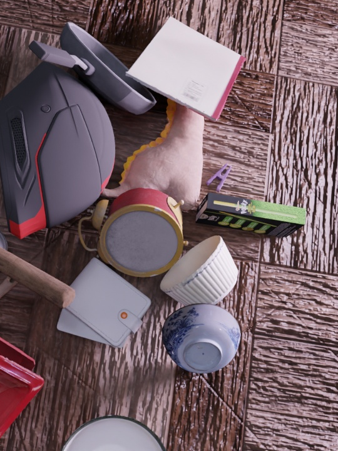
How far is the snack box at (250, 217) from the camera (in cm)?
87.7
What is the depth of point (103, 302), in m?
0.82
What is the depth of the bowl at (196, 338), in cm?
80.4
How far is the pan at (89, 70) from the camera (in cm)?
79.2
